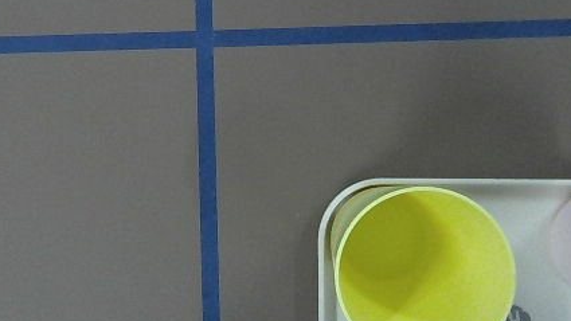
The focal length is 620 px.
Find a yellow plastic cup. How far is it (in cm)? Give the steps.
Location: (427, 274)
Opposite edges: (336, 276), (515, 276)
Span in the image = 515 - 336 = 179 px
Physical span ~ 9.3 cm
Distance from the camera = focal length * physical span / span in the image = 620 * 9.3 / 179 = 32.2 cm
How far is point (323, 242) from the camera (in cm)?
34.4
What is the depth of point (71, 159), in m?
0.363
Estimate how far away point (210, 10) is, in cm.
36.0
